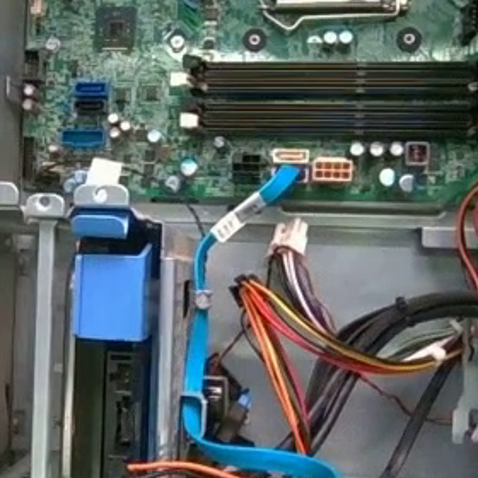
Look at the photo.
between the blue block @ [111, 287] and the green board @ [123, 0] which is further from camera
the green board
